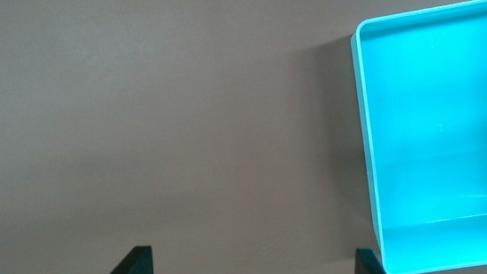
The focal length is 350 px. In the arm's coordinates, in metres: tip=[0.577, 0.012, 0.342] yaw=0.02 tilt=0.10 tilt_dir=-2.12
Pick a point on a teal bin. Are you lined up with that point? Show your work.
Teal bin: pixel (460, 80)
Going straight down, the gripper lands at: (283, 124)
Gap right in the image ≈ 0.249 m
Gap up in the image ≈ 0.061 m
Image right, in the arm's axes = (cos(yaw), sin(yaw)) = (cos(0.02), sin(0.02)) = (1.000, 0.020)
Image up, in the arm's axes = (-sin(yaw), cos(yaw)) = (-0.020, 1.000)
Move = gap right × image right + gap up × image up = 0.249 × (1.000, 0.020) + 0.061 × (-0.020, 1.000) = (0.248, 0.066) m
New position = tip + move = (0.577, 0.012) + (0.248, 0.066) = (0.825, 0.078) m
Distance to move = √(0.248² + 0.066²) = 0.257 m
Lined up (within 0.02 m)? 0.257 ≥ 0.02, so no
